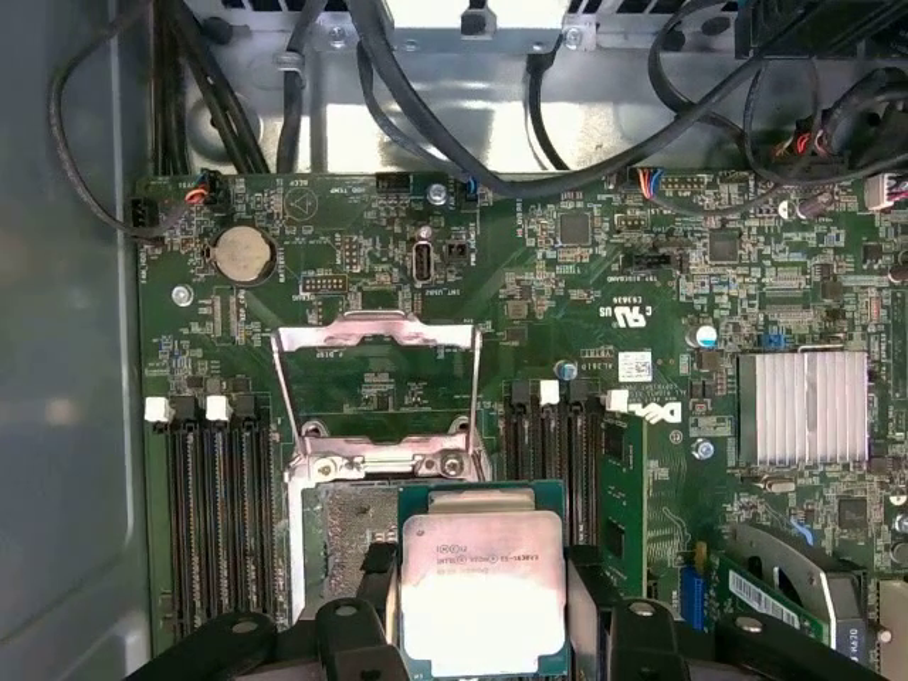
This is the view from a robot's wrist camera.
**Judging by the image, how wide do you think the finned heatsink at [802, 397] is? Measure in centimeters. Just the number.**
4.8

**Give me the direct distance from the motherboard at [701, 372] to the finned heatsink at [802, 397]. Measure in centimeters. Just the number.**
3.7

